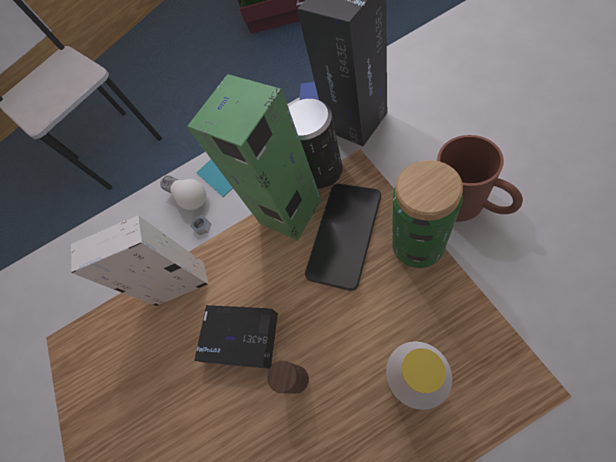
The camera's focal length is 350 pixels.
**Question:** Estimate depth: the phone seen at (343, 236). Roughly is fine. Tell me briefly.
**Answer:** The depth is 0.49 meters.

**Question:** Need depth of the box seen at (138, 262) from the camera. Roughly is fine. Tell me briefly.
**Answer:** I'd estimate 0.40 meters.

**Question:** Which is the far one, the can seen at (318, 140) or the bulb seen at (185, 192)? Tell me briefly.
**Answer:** The more distant is the bulb.

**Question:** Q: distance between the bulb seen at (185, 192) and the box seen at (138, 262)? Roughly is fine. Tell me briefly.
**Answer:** Roughly 0.16 meters.

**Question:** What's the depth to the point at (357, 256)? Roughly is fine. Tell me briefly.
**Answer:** Depth: 0.47 meters.

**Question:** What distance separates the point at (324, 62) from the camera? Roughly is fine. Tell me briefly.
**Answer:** Roughly 0.44 meters.

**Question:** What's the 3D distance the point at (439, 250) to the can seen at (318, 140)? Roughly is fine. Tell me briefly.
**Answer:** Around 0.20 meters.

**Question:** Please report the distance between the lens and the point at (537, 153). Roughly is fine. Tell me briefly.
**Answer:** It's roughly 0.49 meters from the lens.

